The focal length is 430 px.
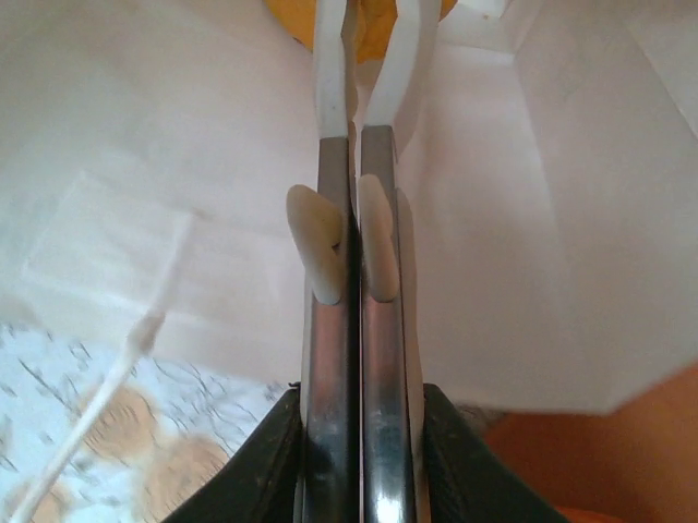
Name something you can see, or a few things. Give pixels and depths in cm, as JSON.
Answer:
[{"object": "bag", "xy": [545, 218], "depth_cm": 24.9}]

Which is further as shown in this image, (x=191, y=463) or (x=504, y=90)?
(x=504, y=90)

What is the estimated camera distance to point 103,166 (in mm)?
197

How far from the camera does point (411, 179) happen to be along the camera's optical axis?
22.9cm

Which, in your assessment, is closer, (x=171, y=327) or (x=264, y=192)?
(x=171, y=327)

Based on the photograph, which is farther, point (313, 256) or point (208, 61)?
point (208, 61)

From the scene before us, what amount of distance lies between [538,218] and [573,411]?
107mm

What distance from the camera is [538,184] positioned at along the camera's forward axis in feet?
0.828

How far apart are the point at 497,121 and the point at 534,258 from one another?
87mm

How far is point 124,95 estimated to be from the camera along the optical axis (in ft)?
0.681

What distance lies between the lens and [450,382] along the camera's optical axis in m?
0.199

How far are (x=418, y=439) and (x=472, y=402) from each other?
5.53 inches

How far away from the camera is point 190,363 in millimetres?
185

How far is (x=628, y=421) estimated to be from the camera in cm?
22.3

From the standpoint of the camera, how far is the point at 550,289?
236mm

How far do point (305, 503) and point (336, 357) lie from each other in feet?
0.083

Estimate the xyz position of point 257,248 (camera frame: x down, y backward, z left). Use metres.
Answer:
(-0.008, -0.204, 0.044)

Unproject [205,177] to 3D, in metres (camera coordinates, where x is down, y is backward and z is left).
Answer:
(-0.043, -0.207, 0.071)
